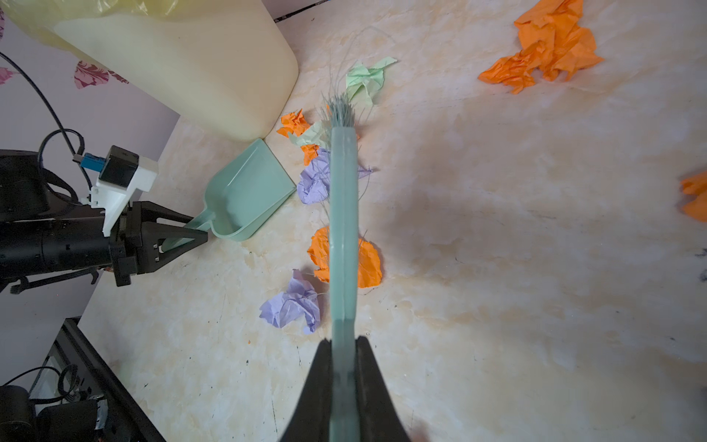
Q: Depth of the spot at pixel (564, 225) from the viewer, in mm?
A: 192 millimetres
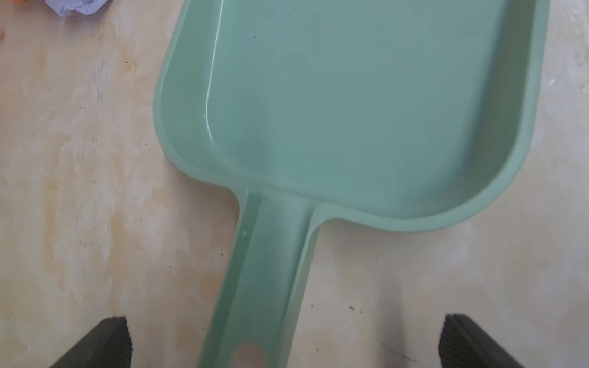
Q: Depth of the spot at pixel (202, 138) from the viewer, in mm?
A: 170 millimetres
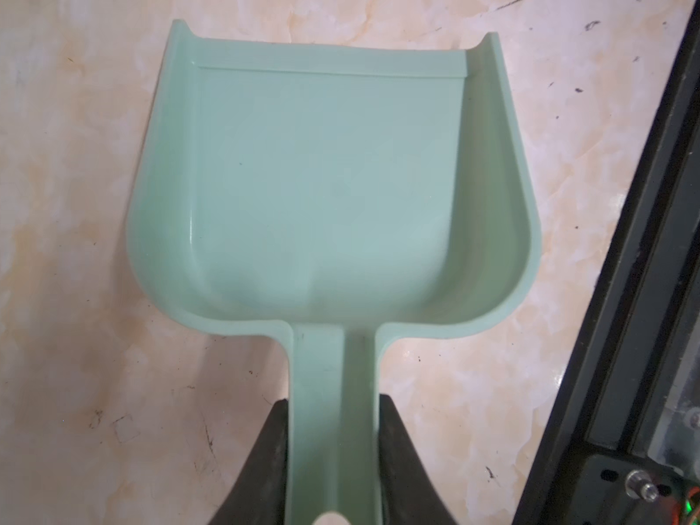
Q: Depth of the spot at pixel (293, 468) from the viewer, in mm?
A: 72 millimetres
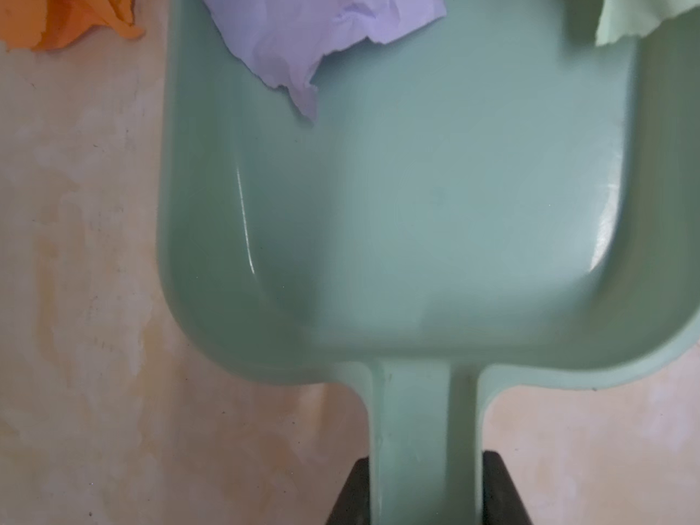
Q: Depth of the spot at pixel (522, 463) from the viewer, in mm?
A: 116 millimetres
